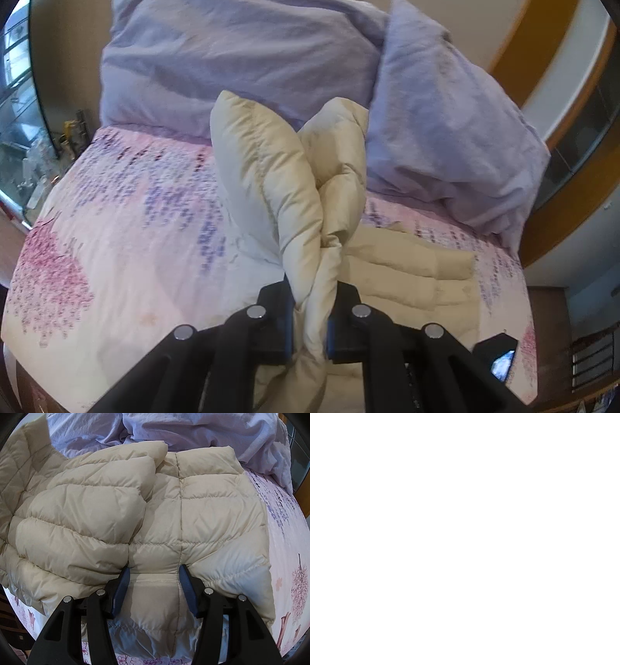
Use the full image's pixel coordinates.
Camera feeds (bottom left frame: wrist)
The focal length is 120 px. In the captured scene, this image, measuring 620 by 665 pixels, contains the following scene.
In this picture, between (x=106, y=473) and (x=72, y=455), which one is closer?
(x=106, y=473)

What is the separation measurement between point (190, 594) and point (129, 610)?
5.3 cm

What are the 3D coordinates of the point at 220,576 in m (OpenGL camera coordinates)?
(0.053, -0.030, -0.084)

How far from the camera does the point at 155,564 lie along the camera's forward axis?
0.353 feet

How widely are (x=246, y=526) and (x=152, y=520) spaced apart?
0.307 feet

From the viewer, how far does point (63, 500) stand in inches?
3.63

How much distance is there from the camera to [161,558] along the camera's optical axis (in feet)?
0.35

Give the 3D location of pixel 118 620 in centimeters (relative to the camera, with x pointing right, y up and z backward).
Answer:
(-3.2, -7.1, -8.3)

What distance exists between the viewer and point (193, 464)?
12.9 centimetres

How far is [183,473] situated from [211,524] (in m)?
0.08

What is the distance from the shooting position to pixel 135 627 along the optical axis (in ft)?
0.27

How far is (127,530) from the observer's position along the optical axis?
0.334 feet

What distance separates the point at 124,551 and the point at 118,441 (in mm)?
365

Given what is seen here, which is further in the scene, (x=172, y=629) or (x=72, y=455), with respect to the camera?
(x=72, y=455)

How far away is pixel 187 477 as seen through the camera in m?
0.14

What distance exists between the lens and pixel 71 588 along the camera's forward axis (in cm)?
7.7
